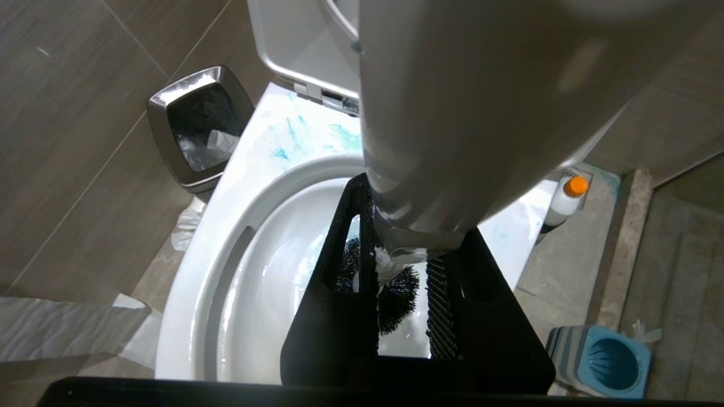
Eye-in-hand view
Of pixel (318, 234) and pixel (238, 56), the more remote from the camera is pixel (238, 56).
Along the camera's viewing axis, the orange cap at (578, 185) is 23.2 inches out.
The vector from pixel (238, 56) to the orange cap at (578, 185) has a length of 31.1 inches.
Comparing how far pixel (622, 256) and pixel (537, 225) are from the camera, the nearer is pixel (537, 225).
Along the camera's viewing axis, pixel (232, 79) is 26.9 inches out.
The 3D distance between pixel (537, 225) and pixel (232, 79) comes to 22.7 inches.
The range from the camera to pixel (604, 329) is 25.1 inches.
